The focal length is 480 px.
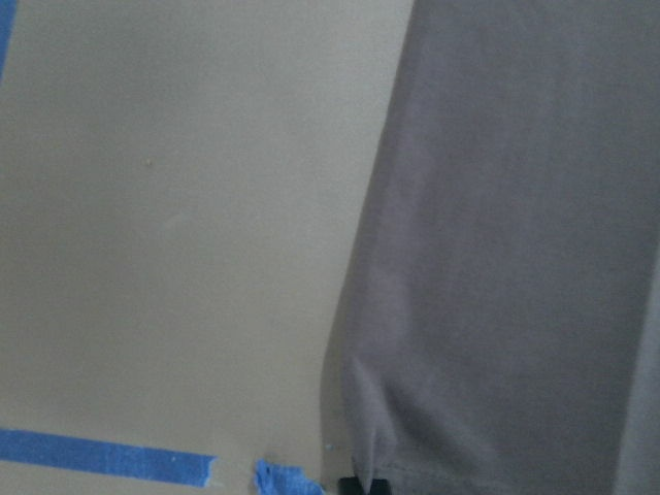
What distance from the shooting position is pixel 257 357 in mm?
158

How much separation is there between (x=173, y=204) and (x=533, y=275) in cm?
12.5

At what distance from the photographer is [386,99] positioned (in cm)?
16.5

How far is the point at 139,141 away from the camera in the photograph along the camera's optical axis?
0.514ft

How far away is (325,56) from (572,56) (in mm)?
89

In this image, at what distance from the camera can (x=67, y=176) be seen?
0.154 meters

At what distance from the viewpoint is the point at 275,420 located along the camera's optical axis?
0.517 ft

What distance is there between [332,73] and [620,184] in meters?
0.110

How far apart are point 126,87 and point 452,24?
11.3 cm

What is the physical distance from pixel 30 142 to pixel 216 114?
6.0 centimetres

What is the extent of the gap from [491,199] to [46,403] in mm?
161

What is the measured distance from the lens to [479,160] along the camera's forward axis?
16.7 centimetres

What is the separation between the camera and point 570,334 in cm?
16.8

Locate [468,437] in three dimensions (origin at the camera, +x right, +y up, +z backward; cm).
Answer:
(4.7, -6.4, -16.3)

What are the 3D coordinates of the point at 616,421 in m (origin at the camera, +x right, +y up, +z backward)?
(0.101, -0.060, -0.169)

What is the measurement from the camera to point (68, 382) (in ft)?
0.498

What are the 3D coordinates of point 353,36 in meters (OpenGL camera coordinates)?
(0.008, 0.073, -0.165)

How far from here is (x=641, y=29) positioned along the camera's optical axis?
0.175 meters
